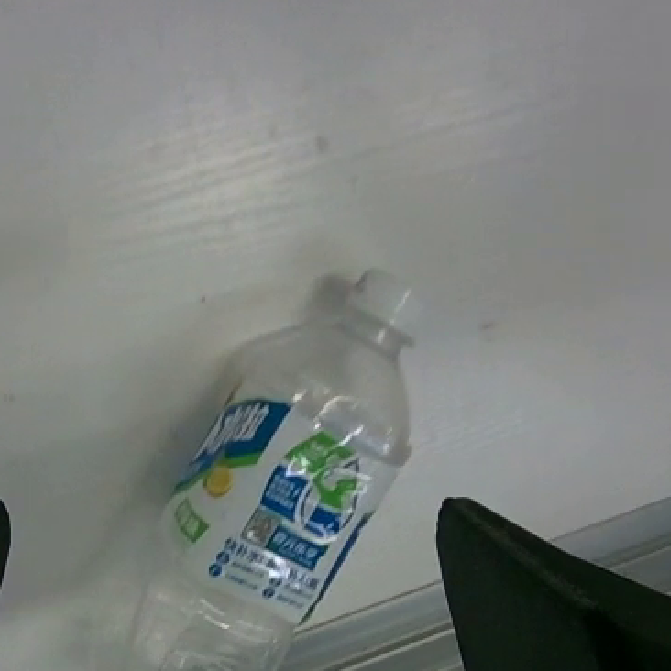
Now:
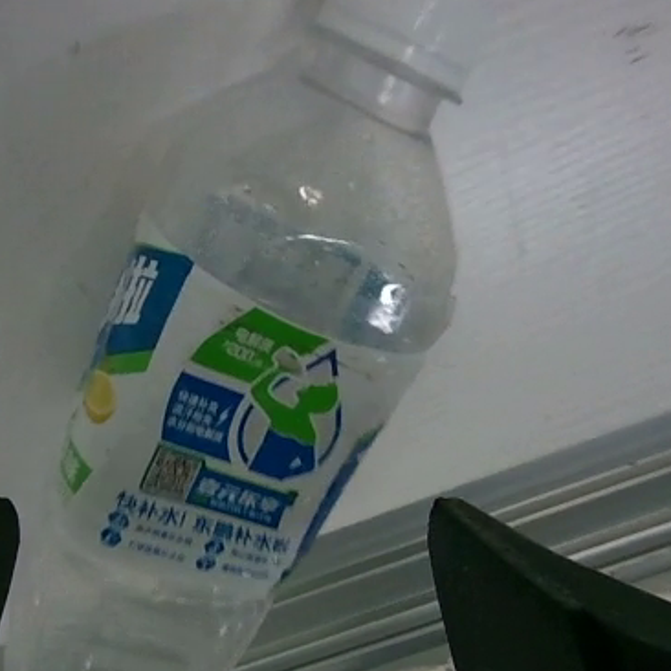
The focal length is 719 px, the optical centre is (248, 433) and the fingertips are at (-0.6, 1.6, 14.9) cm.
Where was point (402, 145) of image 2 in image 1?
[387, 363]
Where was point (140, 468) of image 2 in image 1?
[243, 523]
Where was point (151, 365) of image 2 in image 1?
[260, 461]
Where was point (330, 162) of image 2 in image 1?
[354, 366]
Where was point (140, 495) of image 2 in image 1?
[239, 541]
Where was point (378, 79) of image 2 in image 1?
[377, 331]
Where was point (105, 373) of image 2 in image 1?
[225, 467]
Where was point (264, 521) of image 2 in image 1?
[307, 564]
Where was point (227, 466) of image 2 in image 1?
[292, 525]
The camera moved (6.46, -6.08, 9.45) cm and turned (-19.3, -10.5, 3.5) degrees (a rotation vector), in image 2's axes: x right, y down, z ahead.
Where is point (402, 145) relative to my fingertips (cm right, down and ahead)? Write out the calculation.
Same point in image 1: (387, 363)
Lens distortion: small
With the camera's turn undone = (387, 363) rotated by (19.3, 10.5, -3.5) degrees = (540, 72)
Shift in x = 540 − 402 = 138 px
Pixels from centre = 540 − 248 = 292 px
Depth = (focal length × move right − pixels from centre × move ahead) ÷ shift = (719 × 6.46 − 292 × 9.45) ÷ 138 = (4644.74 − 2759.4) ÷ 138 = 1885.34 ÷ 138 = 13.7 cm
Right of the camera = (x − centre x) × depth ÷ focal length = (402 − 248) × 13.7 ÷ 719 = 2.9 cm
Down from the camera = (y − centre y) × depth ÷ focal length = (145 − 433) × 13.7 ÷ 719 = -5.5 cm
Offset = (right, down, depth) − fingertips = (2.9, -5.5, 13.7) − (-0.6, 1.6, 14.9) = (3.5, -7.1, -1.2) cm
Between the fingers? no
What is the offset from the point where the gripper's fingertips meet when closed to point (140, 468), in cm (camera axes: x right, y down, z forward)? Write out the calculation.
Same point in image 1: (243, 523)
Lens distortion: small
With the camera's turn undone = (243, 523) rotated by (19.3, 10.5, -3.5) degrees = (376, 273)
Shift in x = 376 − 140 = 236 px
Pixels from centre = 376 − 248 = 128 px
Depth = (focal length × move right − pixels from centre × move ahead) ÷ shift = (719 × 6.46 − 128 × 9.45) ÷ 236 = (4644.74 − 1209.6) ÷ 236 = 3435.14 ÷ 236 = 14.6 cm
Right of the camera = (x − centre x) × depth ÷ focal length = (140 − 248) × 14.6 ÷ 719 = -2.2 cm
Down from the camera = (y − centre y) × depth ÷ focal length = (468 − 433) × 14.6 ÷ 719 = 0.7 cm
Offset = (right, down, depth) − fingertips = (-2.2, 0.7, 14.6) − (-0.6, 1.6, 14.9) = (-1.6, -0.9, -0.3) cm
Between the fingers? yes
